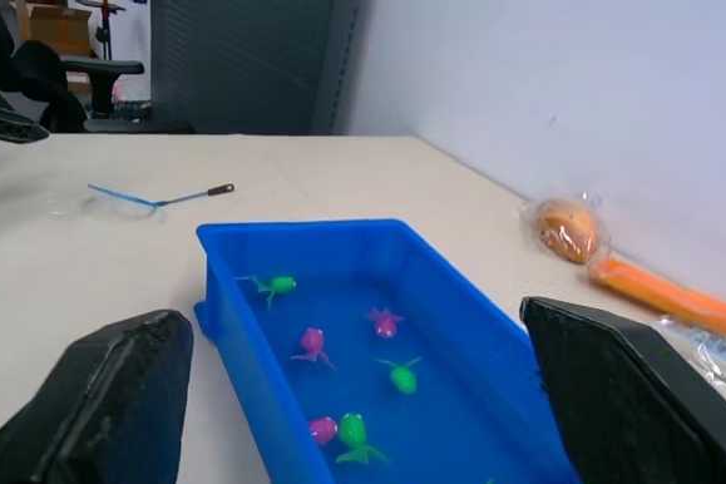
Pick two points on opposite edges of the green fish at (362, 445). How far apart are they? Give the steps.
Actual size ~ 2.4 cm
Edge pixels: (362, 461), (364, 423)
Apparent size = sqrt((364 - 362)**2 + (461 - 423)**2) = 38 px
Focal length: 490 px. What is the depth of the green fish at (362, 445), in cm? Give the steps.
Depth = focal length * actual size / apparent size = 490 * 2.4 / 38 = 30.9 cm
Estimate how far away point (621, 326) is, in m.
0.073
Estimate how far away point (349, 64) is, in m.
1.079
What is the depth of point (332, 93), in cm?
106.2
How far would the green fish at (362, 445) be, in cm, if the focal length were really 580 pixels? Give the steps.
Depth = focal length * actual size / apparent size = 580 * 2.4 / 38 = 36.6 cm
